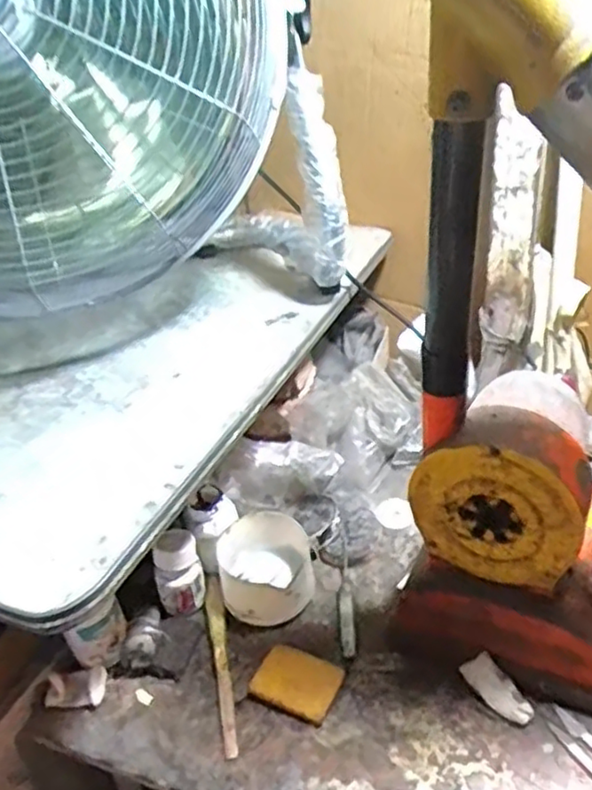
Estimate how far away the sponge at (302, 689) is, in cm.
58.3
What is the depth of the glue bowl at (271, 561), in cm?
65.3
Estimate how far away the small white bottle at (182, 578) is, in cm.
64.1
